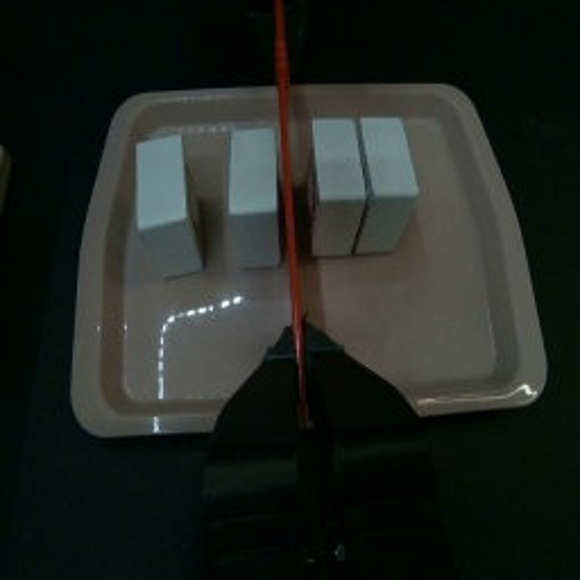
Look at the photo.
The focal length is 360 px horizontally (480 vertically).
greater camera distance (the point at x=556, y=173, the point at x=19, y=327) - the point at x=556, y=173
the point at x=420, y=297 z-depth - 148mm
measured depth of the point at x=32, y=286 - 146mm
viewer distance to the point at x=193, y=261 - 144mm
